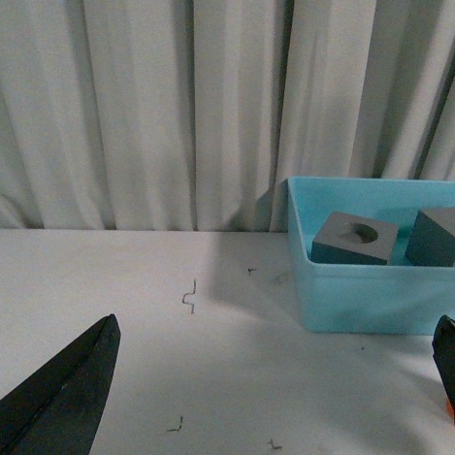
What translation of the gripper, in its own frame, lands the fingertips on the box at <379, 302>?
right: 15.4 cm, down: 20.7 cm, forward: 25.9 cm

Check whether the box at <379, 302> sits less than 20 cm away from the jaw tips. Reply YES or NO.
NO

